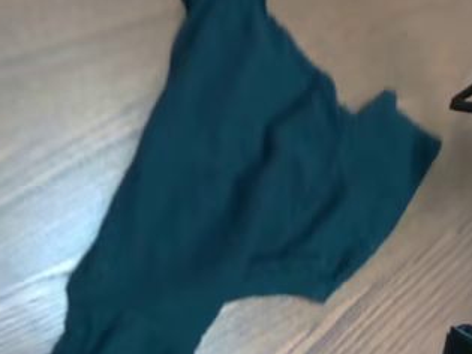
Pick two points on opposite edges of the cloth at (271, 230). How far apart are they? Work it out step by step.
True size: about 26.3 cm
Edge pixels: (125, 175), (360, 265)
Size in the image = sqrt((360 - 125)^2 + (265 - 175)^2) = 252 px
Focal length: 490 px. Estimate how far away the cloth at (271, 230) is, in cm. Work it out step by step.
Distance from the camera = focal length * true size / size in the image = 490 * 26.3 / 252 = 51.1 cm
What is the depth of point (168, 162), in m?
0.496
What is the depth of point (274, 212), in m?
0.513
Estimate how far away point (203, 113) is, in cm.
52.9
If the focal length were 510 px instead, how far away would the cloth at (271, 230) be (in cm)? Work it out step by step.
Distance from the camera = focal length * true size / size in the image = 510 * 26.3 / 252 = 53.2 cm
